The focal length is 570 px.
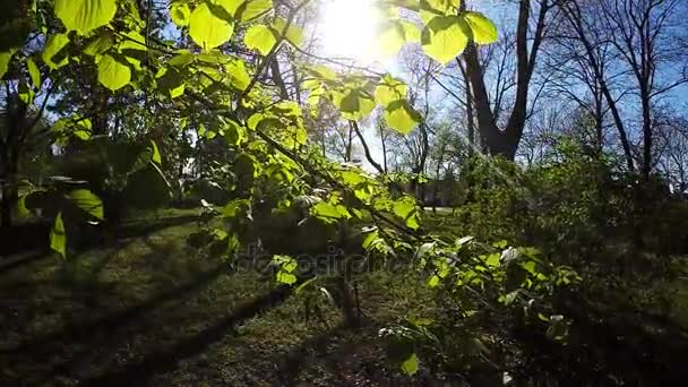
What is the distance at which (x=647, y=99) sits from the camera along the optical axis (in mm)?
23672

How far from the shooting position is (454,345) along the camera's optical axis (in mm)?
1951

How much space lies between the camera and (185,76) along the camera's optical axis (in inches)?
63.7

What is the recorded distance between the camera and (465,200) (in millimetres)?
8609

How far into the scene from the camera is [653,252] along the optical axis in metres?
7.14

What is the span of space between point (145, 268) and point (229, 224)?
1005cm

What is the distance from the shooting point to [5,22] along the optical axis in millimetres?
1139

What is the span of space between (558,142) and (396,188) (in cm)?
586

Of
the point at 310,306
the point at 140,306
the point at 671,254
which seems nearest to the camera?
the point at 310,306

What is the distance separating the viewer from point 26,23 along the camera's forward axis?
1225 millimetres

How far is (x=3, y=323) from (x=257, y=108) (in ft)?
24.4

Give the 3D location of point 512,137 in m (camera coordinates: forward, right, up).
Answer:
(12.67, 3.75, 1.25)

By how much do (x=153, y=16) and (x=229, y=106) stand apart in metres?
0.69

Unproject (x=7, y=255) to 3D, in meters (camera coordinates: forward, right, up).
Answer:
(11.70, -6.94, -1.27)

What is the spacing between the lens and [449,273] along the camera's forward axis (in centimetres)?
205

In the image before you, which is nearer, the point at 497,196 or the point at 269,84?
the point at 269,84

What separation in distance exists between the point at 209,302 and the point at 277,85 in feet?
24.3

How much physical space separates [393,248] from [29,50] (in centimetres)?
157

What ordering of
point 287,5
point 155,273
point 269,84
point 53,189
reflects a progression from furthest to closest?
point 155,273 > point 269,84 > point 287,5 > point 53,189

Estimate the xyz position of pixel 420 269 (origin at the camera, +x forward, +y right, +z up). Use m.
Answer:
(2.16, 0.29, -0.29)

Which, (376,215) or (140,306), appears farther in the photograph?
(140,306)

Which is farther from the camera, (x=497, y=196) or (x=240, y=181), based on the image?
(x=497, y=196)

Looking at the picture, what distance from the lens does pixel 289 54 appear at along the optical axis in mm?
1845
